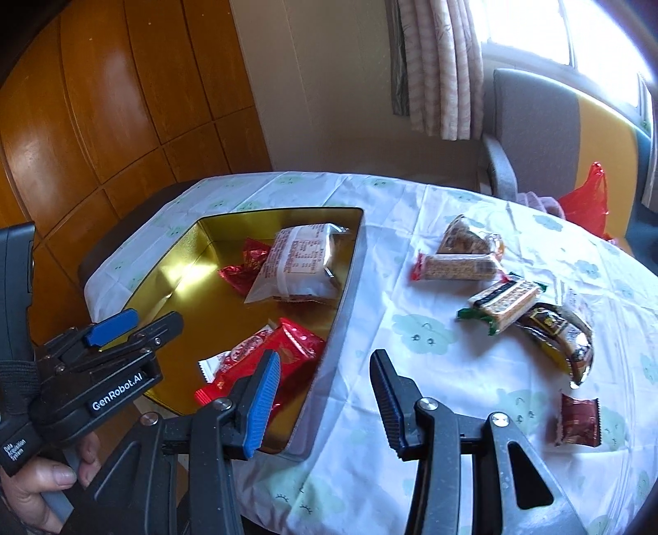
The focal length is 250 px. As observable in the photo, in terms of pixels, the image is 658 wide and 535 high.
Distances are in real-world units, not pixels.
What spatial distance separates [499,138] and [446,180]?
48.6 cm

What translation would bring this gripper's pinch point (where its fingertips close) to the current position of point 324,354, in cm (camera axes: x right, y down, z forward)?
(-0.1, 0.9, 4.0)

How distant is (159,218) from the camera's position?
22.95 inches

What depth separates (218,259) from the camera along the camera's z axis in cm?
36.9

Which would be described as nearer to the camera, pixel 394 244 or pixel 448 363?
pixel 448 363

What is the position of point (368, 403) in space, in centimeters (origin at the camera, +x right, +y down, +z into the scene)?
(3.7, 9.5, 19.0)

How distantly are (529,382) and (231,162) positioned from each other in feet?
5.639

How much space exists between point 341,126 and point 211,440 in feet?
5.147

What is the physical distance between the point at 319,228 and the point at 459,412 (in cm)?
22.7

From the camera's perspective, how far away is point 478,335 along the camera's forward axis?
0.707ft

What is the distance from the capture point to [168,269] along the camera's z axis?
0.328 metres

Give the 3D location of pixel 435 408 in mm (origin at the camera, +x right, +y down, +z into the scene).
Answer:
(37, 40, 71)

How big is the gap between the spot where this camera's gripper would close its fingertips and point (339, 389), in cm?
8.9

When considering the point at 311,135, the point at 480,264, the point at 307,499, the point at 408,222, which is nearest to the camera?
the point at 307,499

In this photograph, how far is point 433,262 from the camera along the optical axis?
266mm

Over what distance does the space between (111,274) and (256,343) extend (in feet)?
1.599

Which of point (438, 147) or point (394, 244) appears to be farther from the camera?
point (438, 147)

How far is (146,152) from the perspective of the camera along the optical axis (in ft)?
2.945

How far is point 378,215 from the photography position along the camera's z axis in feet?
1.229

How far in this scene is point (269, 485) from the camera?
0.152 metres

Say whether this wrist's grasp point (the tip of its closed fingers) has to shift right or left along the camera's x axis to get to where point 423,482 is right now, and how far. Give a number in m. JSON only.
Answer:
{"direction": "right", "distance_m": 0.024}

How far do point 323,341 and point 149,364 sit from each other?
150mm

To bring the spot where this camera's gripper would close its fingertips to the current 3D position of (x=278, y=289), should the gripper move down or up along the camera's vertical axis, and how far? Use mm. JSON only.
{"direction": "up", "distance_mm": 35}

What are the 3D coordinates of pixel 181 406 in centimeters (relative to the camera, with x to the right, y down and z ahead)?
(-14.5, 12.2, 20.9)

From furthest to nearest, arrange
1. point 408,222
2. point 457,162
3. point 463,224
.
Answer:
point 457,162
point 408,222
point 463,224

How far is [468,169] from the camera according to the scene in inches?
41.58

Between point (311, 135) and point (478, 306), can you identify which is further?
point (311, 135)
